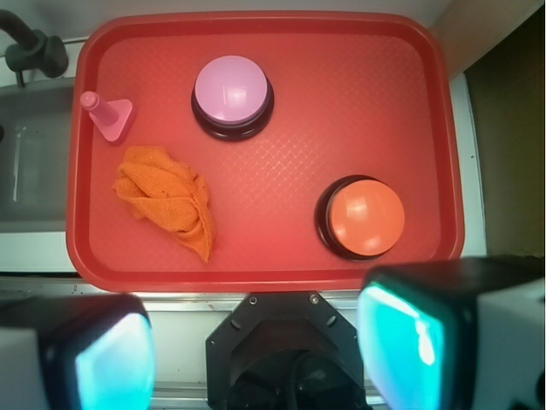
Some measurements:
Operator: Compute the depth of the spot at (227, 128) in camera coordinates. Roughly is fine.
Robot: Approximately 28 cm
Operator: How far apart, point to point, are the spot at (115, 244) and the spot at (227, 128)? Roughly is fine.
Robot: Approximately 17 cm
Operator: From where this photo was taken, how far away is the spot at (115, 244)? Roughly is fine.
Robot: Approximately 29 cm
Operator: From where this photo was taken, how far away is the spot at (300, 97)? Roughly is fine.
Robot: Approximately 31 cm
